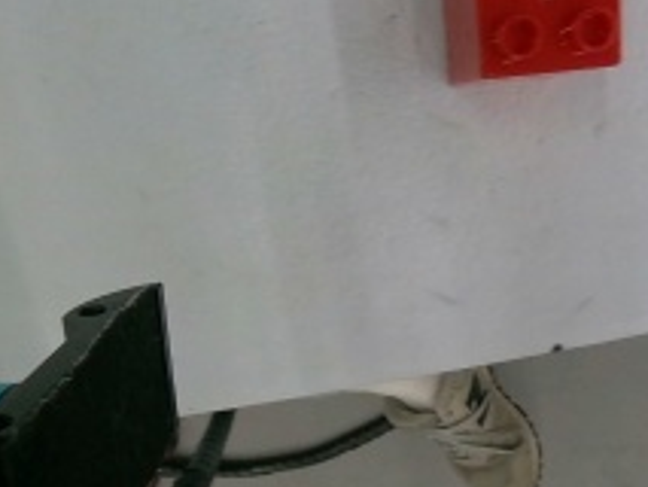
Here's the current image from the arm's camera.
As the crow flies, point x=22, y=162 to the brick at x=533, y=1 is 13.9 cm.
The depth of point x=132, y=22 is 18.2 cm.
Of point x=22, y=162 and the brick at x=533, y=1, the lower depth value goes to the brick at x=533, y=1.
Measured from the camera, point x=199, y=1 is 18.1 cm away.
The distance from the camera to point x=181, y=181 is 19.0 cm.
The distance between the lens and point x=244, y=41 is 18.3 cm.
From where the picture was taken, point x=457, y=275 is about 19.6 cm away.
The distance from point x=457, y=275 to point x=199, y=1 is 10.4 cm.
